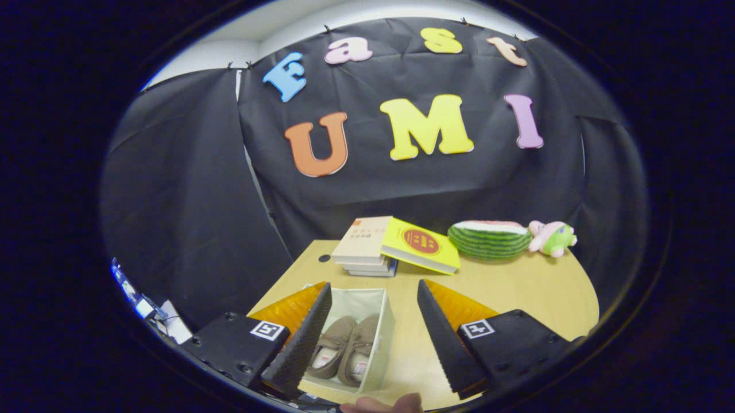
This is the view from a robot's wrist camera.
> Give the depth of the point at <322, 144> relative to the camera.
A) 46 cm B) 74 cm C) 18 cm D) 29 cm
B) 74 cm
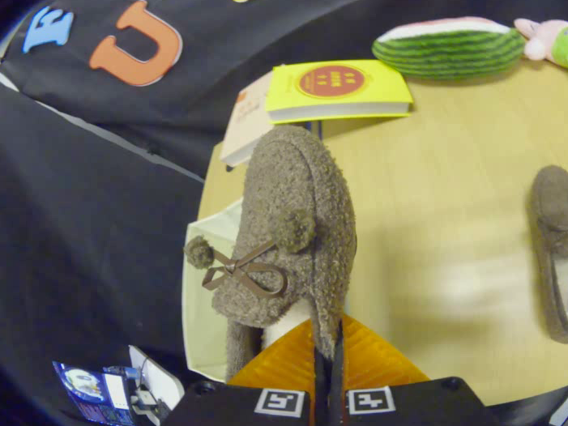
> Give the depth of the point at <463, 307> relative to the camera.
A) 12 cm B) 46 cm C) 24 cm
C) 24 cm
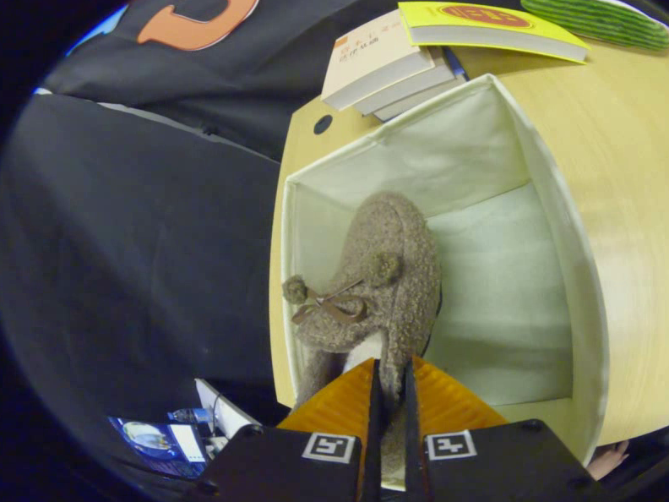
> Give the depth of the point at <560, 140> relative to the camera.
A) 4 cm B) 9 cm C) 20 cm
C) 20 cm
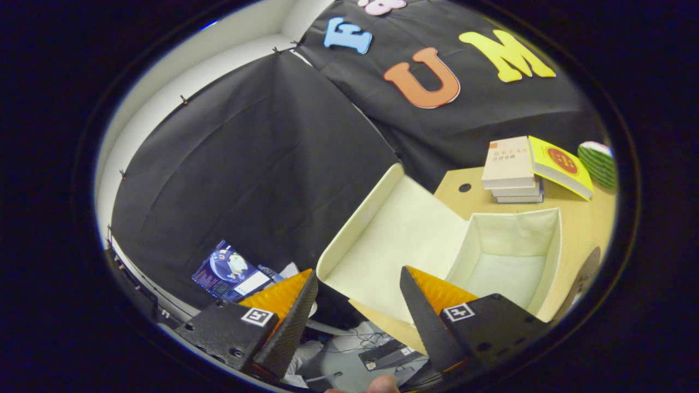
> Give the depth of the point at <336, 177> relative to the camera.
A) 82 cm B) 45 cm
A) 82 cm
